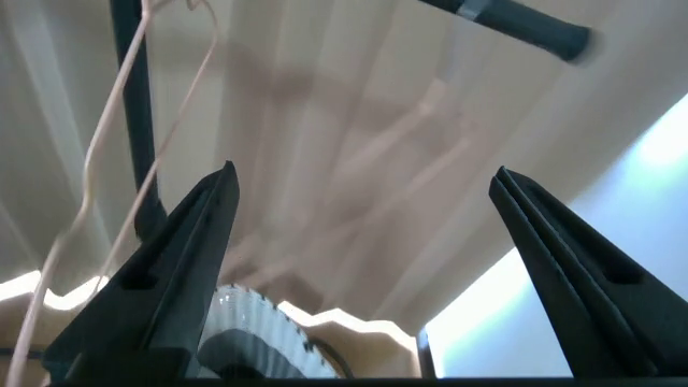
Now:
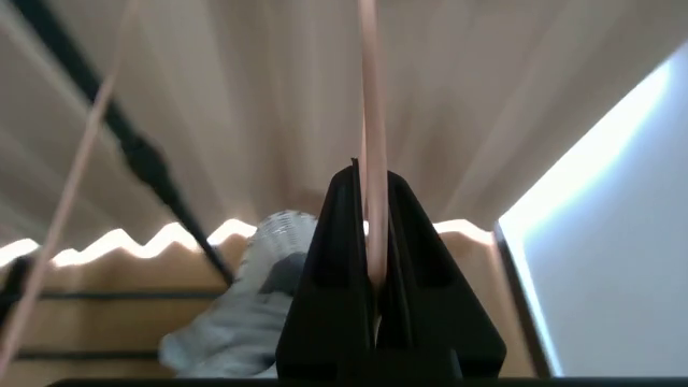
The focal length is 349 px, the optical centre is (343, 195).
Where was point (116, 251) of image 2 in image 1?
[24, 296]
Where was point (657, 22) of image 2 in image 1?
[549, 189]
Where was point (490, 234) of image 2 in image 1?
[414, 340]
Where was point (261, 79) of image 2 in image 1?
[245, 163]
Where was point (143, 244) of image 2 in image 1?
[62, 294]
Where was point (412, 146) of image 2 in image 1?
[359, 245]
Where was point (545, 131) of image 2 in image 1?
[469, 253]
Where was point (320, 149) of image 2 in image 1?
[278, 233]
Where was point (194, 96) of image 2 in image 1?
[180, 163]
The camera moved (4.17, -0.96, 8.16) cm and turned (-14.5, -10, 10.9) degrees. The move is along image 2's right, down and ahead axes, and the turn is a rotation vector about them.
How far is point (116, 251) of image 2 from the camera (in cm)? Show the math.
Match in image 1: (24, 296)
Lens distortion: small
Corrected for the turn = (24, 296) rotated by (14.5, 10, -10.9) degrees = (146, 242)
Shift in x = 146 − 116 = 30 px
Pixels from centre = 146 − 343 = -197 px
Depth = (focal length × move right − pixels from centre × move ahead) / shift = (349 × 4.17 − (-197) × 8.16) / 30 = (1455.33 − (-1607.52)) / 30 = 3062.85 / 30 = 102.1 cm
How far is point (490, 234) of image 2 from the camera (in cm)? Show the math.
Match in image 1: (414, 340)
Lens distortion: small
Corrected for the turn = (414, 340) rotated by (14.5, 10, -10.9) degrees = (492, 229)
Shift in y = 229 − 234 = -5 px, too small to triangulate
Estimated depth ≈ 114.0 cm
